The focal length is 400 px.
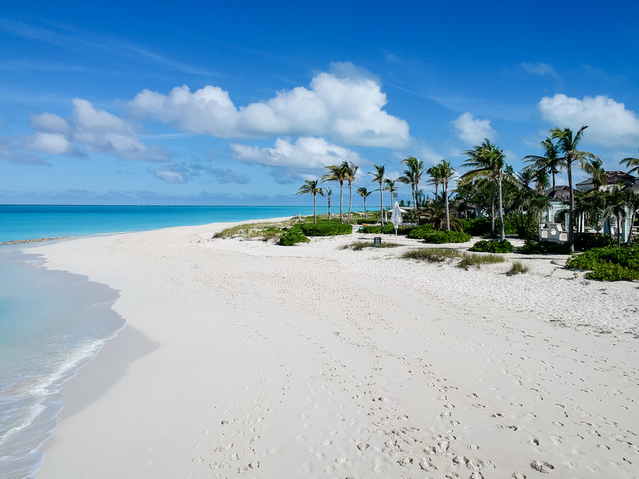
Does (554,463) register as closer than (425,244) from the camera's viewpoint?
Yes

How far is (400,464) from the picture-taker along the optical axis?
179 inches

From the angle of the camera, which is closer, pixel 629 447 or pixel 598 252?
pixel 629 447

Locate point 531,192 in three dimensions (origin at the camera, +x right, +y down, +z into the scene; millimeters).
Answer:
(17735, -3919, 34454)

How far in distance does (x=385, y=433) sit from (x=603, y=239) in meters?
20.2

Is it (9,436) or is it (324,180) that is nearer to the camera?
(9,436)

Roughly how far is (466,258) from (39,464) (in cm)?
1589

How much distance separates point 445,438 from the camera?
16.5 feet

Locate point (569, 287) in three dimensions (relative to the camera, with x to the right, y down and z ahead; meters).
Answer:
(7.95, 1.54, 13.15)

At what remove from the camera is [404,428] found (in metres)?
5.29

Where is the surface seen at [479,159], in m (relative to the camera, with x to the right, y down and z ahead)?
(10.94, -5.46, 27.89)

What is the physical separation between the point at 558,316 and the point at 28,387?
38.4 ft

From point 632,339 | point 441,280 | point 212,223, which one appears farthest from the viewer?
point 212,223

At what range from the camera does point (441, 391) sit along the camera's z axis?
6.31 meters

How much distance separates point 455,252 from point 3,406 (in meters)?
17.9

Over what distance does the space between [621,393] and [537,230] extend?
2449 centimetres

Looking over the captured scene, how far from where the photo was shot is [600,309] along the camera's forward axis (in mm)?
10780

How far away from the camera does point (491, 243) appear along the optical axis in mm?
22115

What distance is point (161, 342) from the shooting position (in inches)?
356

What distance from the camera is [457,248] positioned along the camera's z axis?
78.6 feet

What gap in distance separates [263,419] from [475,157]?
27308 mm

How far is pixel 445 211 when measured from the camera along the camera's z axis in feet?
104

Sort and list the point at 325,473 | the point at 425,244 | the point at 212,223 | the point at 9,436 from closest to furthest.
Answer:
the point at 325,473, the point at 9,436, the point at 425,244, the point at 212,223
